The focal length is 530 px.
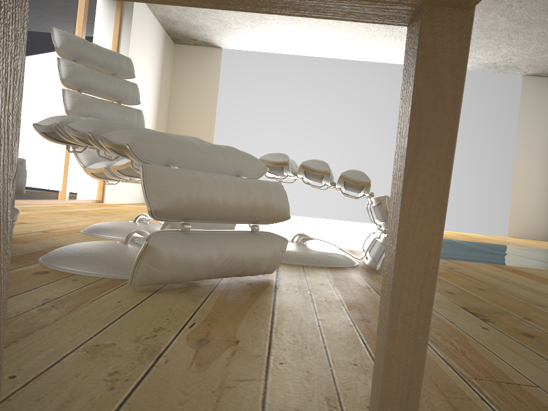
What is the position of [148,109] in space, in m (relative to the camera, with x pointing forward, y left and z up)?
(6.96, 1.67, 1.28)

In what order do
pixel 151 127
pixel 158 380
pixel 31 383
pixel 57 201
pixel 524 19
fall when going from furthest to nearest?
1. pixel 151 127
2. pixel 524 19
3. pixel 57 201
4. pixel 158 380
5. pixel 31 383

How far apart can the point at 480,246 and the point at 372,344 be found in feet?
13.3

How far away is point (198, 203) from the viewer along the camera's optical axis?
4.23 ft

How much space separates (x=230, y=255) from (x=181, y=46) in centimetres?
721

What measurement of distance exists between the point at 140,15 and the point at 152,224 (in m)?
4.43

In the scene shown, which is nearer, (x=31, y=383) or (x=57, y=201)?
(x=31, y=383)

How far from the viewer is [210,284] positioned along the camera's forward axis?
144cm

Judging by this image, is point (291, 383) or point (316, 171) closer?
point (291, 383)

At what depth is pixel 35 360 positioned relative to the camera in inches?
28.3

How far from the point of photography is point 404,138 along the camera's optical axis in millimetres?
367

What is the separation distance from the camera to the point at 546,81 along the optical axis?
7883 millimetres

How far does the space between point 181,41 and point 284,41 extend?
161cm

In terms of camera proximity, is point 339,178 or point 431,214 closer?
point 431,214

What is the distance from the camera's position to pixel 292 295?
54.7 inches

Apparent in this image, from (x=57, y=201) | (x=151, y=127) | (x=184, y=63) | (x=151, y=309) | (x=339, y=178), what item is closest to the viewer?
(x=151, y=309)

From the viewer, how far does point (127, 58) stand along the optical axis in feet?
9.60

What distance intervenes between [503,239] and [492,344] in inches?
254

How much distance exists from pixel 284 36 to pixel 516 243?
3.94 m

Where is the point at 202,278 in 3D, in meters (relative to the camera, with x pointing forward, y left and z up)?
(1.36, 0.18, -0.19)

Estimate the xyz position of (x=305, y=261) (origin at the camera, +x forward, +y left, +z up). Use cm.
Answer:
(207, -12, -22)

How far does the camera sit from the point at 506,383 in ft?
2.71

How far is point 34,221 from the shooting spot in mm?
2777
